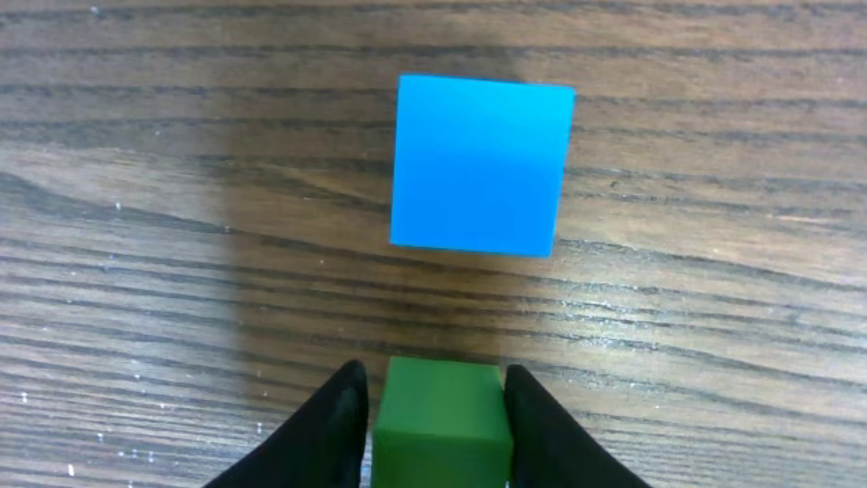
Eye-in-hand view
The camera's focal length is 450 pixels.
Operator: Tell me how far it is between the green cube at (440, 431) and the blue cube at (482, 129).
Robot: 2.0in
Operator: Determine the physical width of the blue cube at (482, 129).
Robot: 1.0in
